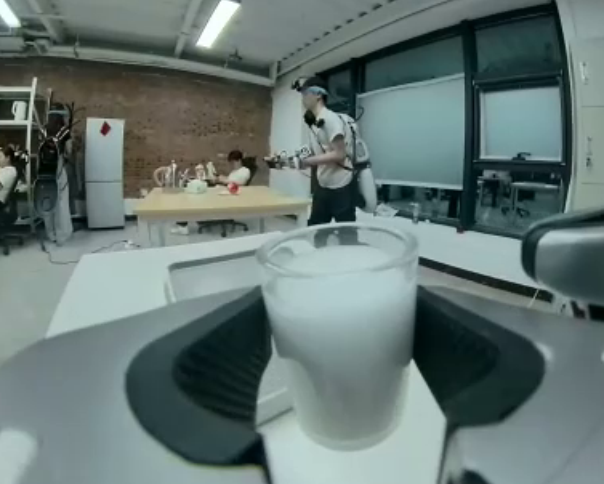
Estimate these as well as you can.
<question>how far away is the upright cup at pixel (340, 326) from the camera in this shot
Round it. Spell it out.</question>
<answer>Fifteen centimetres.</answer>
<question>Tell me the distance between the camera and the spot at (410, 55). Round it. Spell it out.</question>
<answer>One hundred eighty-two centimetres.</answer>
<question>In the actual world, the upright cup at pixel (340, 326) is how far from the spot at (297, 68)? Round it. Spell it out.</question>
<answer>Three hundred seventy-two centimetres.</answer>
<question>Can you tell how far the spot at (185, 21) is from the camera? Round it. Spell it out.</question>
<answer>One hundred seventy-six centimetres.</answer>
